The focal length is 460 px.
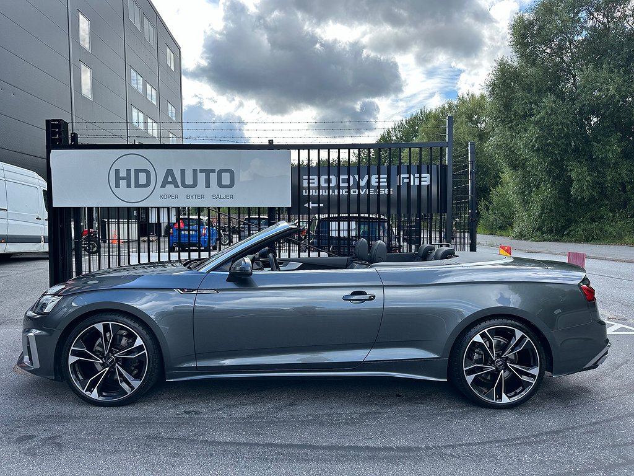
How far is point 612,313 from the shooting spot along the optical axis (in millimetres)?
6809

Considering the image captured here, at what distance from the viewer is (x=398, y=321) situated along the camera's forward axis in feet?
11.0

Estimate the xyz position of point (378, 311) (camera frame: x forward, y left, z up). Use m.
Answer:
(3.36, -0.45, -0.54)

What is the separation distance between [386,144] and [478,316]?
3.56 m

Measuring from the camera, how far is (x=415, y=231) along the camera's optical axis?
23.3 feet

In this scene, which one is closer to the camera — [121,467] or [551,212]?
[121,467]

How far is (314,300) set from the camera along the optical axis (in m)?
3.37

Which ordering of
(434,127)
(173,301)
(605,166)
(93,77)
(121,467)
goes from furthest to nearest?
(434,127)
(93,77)
(605,166)
(173,301)
(121,467)

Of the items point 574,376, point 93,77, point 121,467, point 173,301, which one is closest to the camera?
point 121,467

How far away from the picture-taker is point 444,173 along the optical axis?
684 centimetres

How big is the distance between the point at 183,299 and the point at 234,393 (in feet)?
3.05

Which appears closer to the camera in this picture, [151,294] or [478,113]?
[151,294]

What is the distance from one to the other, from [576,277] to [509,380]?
0.97 m

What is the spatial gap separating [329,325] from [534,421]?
1.59 m

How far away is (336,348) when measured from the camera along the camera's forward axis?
3.38 m

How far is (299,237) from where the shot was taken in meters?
6.37

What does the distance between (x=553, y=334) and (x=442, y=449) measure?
1.29 m

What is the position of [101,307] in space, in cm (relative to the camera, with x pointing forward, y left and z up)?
(335, 158, -51)

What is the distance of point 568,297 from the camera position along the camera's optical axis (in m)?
3.46

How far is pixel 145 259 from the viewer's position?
8562 millimetres

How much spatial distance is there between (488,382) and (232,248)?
2235 millimetres

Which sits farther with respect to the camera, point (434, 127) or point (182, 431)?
point (434, 127)

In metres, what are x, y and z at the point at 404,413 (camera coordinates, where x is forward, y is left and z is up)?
(3.35, -0.64, -1.28)
